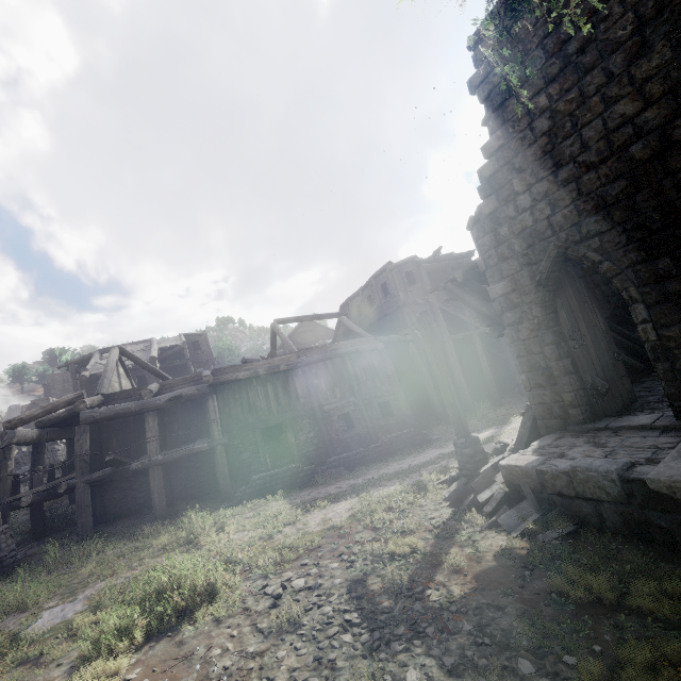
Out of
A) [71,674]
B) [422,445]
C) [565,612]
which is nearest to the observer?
[565,612]

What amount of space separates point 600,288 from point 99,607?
15.3 meters

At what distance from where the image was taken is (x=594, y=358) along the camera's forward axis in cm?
815

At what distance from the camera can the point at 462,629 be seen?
165 inches

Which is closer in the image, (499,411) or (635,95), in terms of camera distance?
(635,95)

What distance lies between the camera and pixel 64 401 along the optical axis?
12.7 metres

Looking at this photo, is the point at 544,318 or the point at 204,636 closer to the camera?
the point at 204,636

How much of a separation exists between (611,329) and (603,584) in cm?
850

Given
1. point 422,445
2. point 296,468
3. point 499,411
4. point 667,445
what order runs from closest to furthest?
point 667,445 < point 296,468 < point 422,445 < point 499,411

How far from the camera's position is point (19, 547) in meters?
12.5

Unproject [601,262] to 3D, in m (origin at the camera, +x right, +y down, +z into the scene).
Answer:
(5.30, -1.59, 6.90)

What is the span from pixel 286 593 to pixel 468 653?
126 inches

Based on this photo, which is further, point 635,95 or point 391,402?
point 391,402

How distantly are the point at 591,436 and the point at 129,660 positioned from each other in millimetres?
9088

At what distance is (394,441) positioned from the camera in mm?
15078

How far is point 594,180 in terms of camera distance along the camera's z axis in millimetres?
6770

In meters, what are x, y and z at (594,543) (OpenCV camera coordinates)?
(3.95, 3.16, 5.30)

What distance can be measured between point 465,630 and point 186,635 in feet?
13.3

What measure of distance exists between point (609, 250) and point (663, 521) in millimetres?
4845

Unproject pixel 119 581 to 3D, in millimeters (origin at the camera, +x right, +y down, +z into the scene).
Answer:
(-4795, 5234, 7395)

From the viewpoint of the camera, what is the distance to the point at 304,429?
17125mm

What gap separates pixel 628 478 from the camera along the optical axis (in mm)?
5250

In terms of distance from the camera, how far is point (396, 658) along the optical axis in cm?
396
